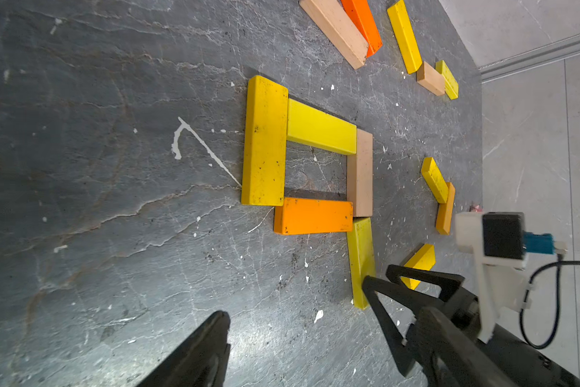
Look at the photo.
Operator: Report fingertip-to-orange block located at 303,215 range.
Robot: 11.4 cm
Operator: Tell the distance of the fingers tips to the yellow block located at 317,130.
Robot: 15.8 cm
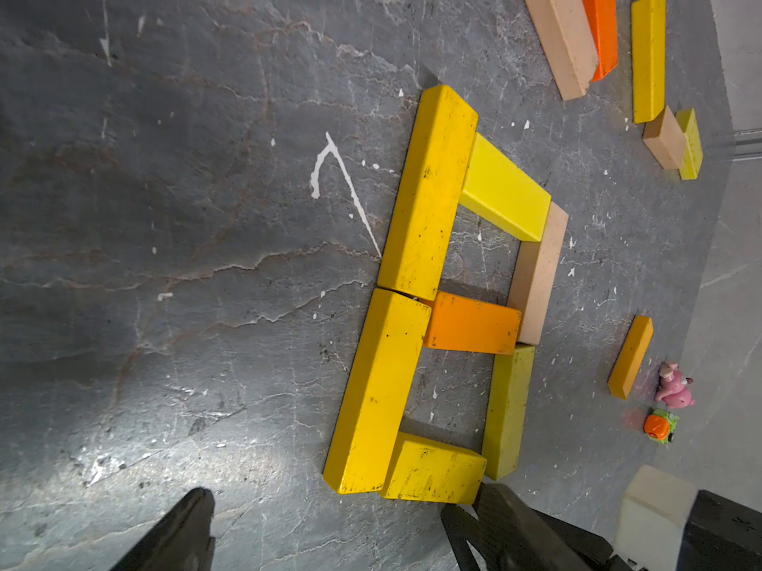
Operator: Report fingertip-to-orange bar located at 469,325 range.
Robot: 13.5 cm
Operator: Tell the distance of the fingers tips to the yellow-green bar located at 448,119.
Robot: 15.7 cm
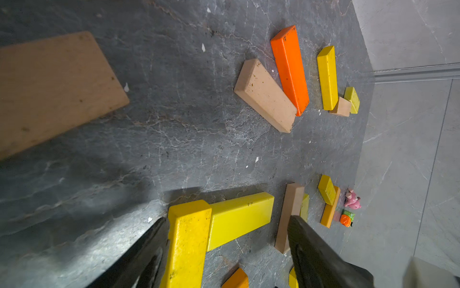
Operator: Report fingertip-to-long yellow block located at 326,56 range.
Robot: 24.6 cm
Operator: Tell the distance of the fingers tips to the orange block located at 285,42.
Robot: 15.8 cm
